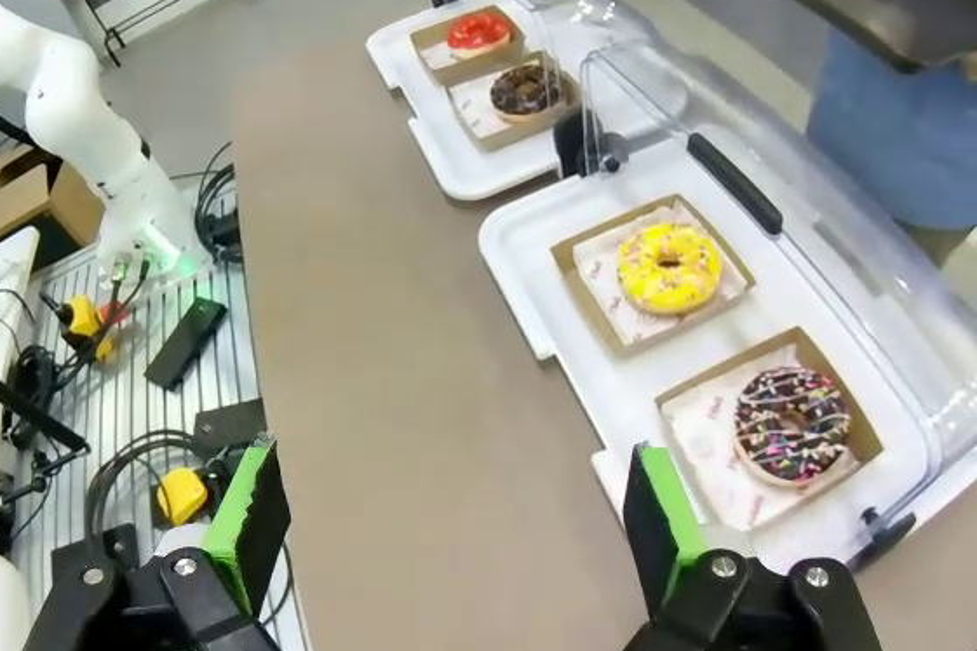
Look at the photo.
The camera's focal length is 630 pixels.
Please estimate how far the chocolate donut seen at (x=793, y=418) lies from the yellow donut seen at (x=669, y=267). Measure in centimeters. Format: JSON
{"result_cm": 19.0}

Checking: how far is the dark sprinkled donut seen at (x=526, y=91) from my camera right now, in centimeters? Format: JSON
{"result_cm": 74.2}

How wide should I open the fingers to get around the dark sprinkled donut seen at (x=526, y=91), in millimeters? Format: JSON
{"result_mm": 82}

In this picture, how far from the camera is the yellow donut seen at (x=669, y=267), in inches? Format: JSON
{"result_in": 21.4}

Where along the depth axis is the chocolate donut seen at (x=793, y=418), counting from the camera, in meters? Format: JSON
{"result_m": 0.398}

